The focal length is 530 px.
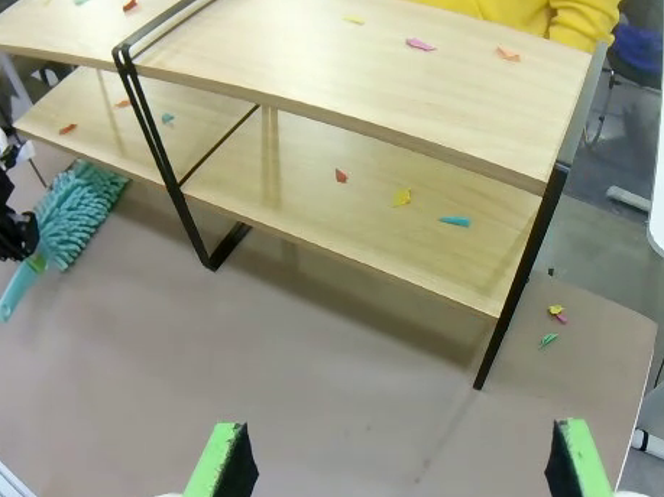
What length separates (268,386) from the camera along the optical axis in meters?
0.615

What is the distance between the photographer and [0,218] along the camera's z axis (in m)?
0.595

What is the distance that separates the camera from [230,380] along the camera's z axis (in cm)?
62.4

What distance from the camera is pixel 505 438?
21.47 inches

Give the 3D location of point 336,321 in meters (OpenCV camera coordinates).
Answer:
(0.005, 0.093, 0.669)

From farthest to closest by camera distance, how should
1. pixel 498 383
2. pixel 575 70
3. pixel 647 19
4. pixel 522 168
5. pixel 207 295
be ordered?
pixel 647 19 → pixel 207 295 → pixel 498 383 → pixel 575 70 → pixel 522 168

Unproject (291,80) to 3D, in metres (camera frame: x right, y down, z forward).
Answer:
(-0.036, -0.144, 0.433)

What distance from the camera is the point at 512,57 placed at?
44.3cm

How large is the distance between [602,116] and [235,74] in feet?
6.325

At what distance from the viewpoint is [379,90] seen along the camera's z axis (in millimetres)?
415

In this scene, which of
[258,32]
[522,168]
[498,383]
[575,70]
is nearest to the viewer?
[522,168]

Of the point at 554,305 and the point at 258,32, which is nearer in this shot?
the point at 258,32

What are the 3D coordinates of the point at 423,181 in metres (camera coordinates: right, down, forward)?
(0.107, -0.081, 0.614)

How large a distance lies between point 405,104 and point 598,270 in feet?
4.294

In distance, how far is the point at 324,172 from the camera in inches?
24.87

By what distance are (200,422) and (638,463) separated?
44.53 inches

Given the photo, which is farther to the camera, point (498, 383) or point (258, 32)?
point (498, 383)

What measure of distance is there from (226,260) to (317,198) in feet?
0.703

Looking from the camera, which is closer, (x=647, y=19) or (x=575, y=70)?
(x=575, y=70)

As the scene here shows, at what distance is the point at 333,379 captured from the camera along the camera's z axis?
24.24 inches

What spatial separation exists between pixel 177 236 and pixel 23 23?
41.7 centimetres

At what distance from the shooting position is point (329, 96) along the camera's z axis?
16.29 inches

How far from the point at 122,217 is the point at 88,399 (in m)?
0.330
